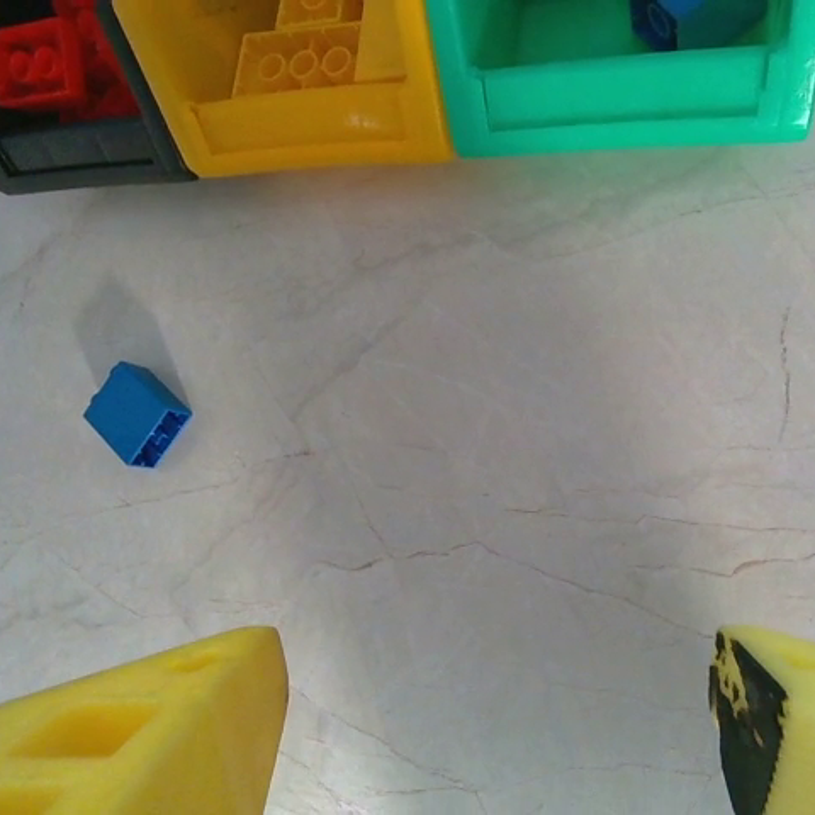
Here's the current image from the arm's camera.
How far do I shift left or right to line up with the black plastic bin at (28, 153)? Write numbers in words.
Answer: Two hundred seventeen millimetres to the left
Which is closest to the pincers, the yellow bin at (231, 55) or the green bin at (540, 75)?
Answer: The green bin
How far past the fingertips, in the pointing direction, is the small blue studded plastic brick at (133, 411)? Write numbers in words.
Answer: One hundred ninety-three millimetres
